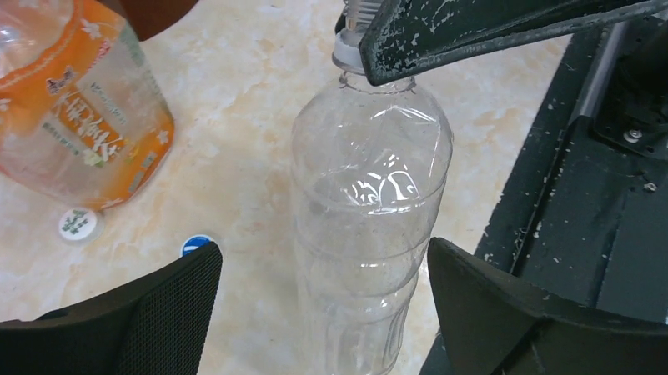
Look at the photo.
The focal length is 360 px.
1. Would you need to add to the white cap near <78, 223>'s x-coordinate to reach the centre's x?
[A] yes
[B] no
A
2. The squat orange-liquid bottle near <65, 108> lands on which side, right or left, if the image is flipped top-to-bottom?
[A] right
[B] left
B
